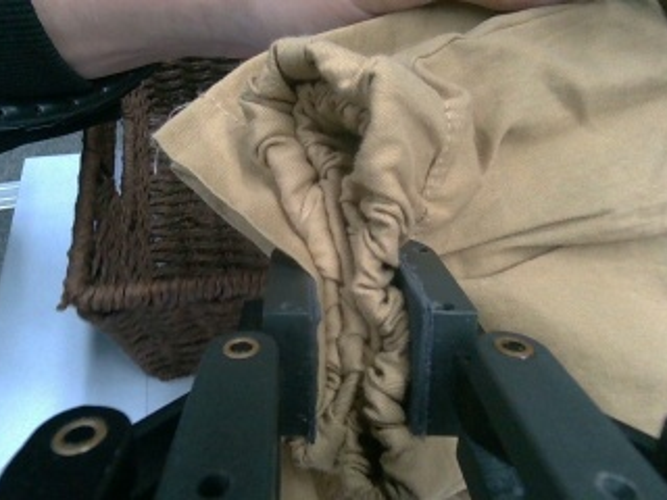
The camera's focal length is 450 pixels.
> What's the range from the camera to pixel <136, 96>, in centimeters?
35.8 centimeters
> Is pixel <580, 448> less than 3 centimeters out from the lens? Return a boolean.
false
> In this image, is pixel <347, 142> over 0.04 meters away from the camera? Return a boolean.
true
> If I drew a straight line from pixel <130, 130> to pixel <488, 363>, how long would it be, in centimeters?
32.0 centimeters
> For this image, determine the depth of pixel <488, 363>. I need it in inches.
2.7 inches
